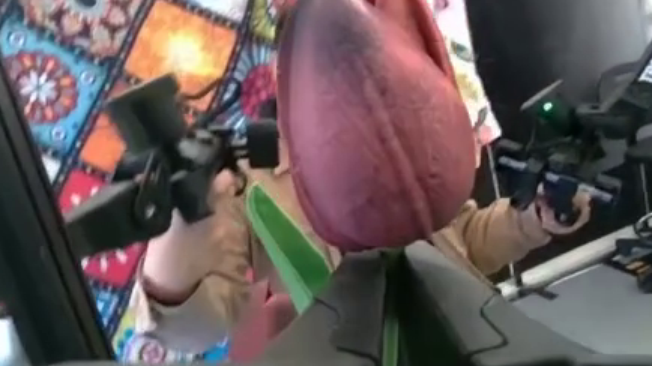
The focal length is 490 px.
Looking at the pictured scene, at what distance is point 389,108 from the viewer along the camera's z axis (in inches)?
3.46

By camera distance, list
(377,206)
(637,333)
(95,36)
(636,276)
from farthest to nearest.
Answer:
(636,276)
(637,333)
(95,36)
(377,206)

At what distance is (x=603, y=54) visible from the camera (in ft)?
7.38

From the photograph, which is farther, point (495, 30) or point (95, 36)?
point (495, 30)

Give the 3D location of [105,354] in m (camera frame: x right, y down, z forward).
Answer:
(-0.103, 0.081, 0.228)

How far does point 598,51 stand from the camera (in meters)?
2.24

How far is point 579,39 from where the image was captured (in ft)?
7.25

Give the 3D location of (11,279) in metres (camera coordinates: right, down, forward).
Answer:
(-0.128, 0.040, 0.199)

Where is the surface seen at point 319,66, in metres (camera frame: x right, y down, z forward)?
(-0.001, -0.022, 0.091)

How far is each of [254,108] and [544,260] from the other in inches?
66.75

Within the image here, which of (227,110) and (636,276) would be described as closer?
(227,110)

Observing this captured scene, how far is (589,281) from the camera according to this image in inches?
90.75

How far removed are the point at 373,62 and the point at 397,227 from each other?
31 mm

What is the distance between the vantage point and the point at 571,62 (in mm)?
2213

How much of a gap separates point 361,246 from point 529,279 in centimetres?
257.7

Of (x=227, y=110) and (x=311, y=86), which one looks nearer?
(x=311, y=86)

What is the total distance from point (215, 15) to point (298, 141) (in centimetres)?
167.6

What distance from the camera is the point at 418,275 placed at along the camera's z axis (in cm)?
8.3

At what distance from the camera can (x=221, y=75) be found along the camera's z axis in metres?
1.66

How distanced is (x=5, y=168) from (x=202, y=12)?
1.56 metres

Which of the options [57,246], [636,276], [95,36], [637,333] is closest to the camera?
[57,246]

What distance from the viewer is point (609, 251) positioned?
246.0 centimetres
